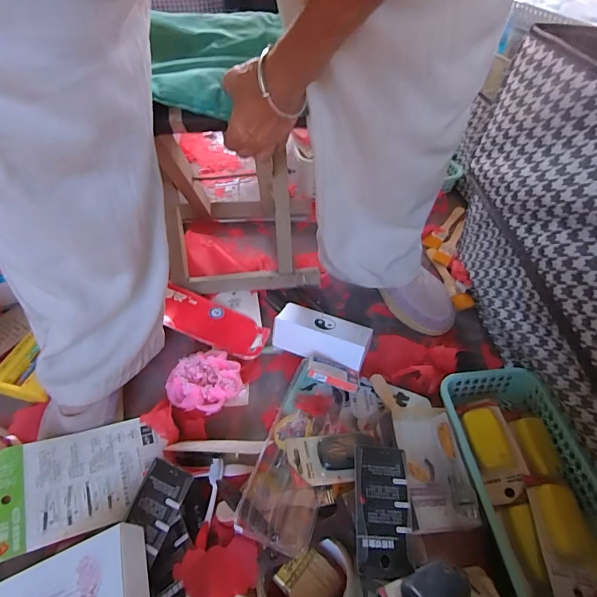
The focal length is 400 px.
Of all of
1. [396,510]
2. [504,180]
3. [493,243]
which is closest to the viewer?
[396,510]

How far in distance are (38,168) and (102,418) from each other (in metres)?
0.301

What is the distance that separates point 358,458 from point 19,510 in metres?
0.342

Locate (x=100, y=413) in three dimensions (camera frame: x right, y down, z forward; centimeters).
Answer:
(-23.8, 13.8, 47.8)

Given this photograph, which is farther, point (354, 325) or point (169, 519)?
point (354, 325)

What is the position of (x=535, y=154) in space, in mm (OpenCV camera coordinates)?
(268, -162, 448)

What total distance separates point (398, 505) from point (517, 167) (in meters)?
0.407

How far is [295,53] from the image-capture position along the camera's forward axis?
1.100 ft

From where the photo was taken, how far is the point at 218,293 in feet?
2.123

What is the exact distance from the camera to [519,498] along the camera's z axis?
423 millimetres

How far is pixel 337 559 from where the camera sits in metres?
0.380

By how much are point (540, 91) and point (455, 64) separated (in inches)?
5.87

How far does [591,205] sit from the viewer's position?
36.3cm

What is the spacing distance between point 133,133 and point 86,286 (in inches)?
6.47

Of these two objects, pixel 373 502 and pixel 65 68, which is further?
pixel 373 502

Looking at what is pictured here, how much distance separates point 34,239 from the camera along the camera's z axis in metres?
0.354

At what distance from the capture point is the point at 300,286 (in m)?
0.660

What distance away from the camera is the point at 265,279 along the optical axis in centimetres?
64.4

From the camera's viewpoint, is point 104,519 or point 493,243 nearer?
point 104,519

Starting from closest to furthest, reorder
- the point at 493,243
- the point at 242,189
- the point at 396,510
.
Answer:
the point at 396,510 → the point at 493,243 → the point at 242,189

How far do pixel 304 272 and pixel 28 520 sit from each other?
45.8 cm

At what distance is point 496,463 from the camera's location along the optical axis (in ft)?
1.437

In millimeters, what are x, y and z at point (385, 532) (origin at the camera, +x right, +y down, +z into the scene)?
(82, 222, 376)
